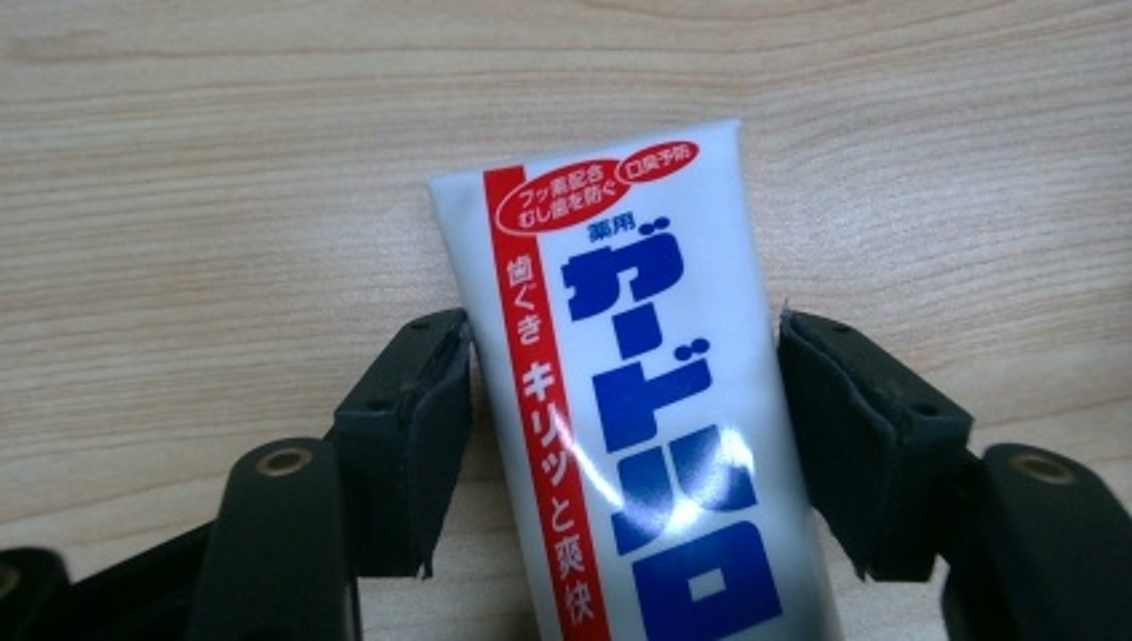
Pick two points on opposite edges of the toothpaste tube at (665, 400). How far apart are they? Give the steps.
Actual size ≈ 3.8 cm
Edge pixels: (498, 434), (779, 378)
Size in the image = √((779 − 498)² + (434 − 378)²) = 287 px
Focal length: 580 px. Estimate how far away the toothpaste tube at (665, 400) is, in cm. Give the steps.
Depth = focal length × actual size ÷ size in the image = 580 × 3.8 ÷ 287 = 7.7 cm
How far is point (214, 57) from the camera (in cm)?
13.2
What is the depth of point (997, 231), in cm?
11.7
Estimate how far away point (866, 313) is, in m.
0.114
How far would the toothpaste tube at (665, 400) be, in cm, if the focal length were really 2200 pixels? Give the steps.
Depth = focal length × actual size ÷ size in the image = 2200 × 3.8 ÷ 287 = 29.1 cm
